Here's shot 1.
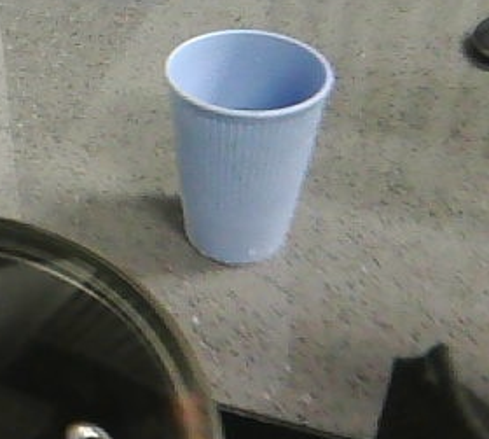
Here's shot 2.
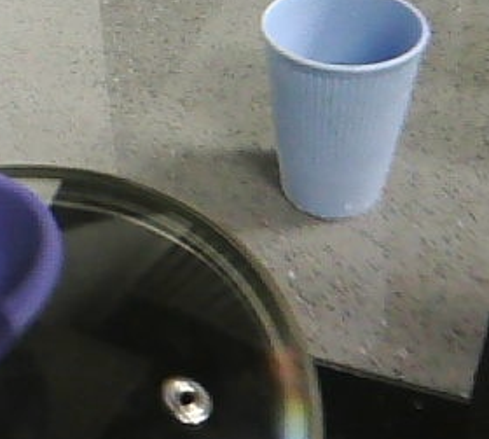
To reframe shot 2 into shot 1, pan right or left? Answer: right
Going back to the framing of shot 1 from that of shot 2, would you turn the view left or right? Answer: right
